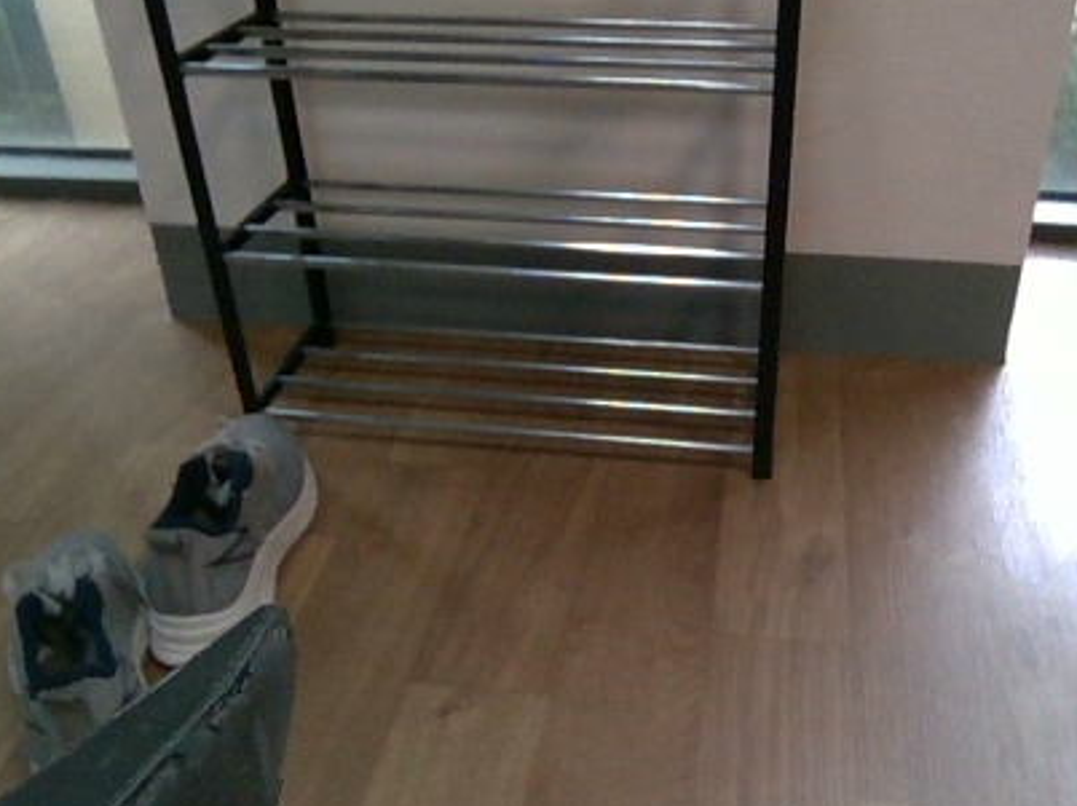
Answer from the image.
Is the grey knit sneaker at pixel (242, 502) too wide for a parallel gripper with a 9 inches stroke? no
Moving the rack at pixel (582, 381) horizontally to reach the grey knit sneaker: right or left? left
